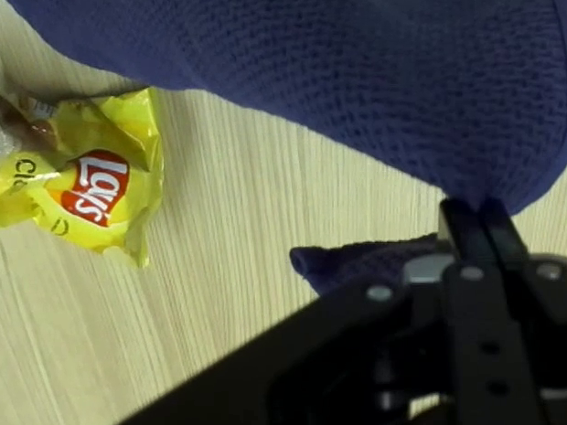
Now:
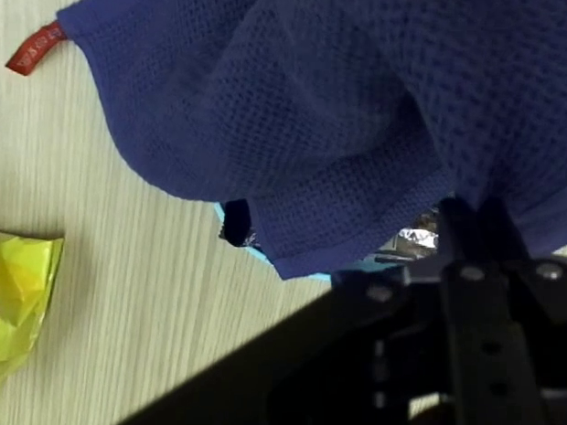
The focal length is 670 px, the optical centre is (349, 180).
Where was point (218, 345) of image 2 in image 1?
[321, 142]
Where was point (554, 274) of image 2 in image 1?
on the gripper
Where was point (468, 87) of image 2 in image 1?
moved
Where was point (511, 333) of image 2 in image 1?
on the gripper
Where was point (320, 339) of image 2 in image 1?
on the gripper
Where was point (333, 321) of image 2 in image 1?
on the gripper
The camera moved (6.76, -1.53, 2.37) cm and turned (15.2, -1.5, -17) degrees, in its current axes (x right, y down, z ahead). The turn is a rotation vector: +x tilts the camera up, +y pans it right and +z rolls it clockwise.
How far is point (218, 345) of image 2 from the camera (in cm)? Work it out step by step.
Match in image 1: (321, 142)
Lens distortion: small
Corrected for the turn = (321, 142) rotated by (-15.2, 1.5, 17) degrees = (324, 315)
Parallax in x = 324 − 218 = 106 px
Pixels from centre = 324 − 349 = -25 px
Depth = (focal length × move right − pixels from centre × move ahead) / parallax = (670 × 6.76 − (-25) × 2.37) / 106 = (4529.2 − (-59.25)) / 106 = 4588.45 / 106 = 43.3 cm
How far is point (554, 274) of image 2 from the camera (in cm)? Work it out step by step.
Match in image 1: it moves with the camera, so can't triangulate
Estimated depth ≈ 12.6 cm
